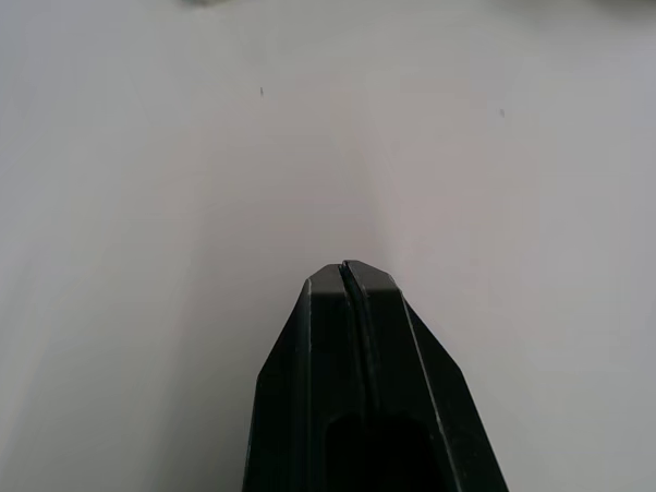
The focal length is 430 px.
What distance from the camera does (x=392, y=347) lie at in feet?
0.210

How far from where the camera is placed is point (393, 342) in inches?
2.55

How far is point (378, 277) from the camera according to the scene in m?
0.080

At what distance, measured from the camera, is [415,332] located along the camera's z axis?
0.068 metres

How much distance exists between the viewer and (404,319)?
0.068m

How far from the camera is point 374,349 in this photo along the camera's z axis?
6.4cm

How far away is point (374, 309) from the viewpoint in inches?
2.71

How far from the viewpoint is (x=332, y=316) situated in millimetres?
69

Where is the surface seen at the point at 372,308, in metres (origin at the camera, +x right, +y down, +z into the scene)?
(0.007, 0.010, 0.069)

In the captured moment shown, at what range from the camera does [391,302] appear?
7.0 cm
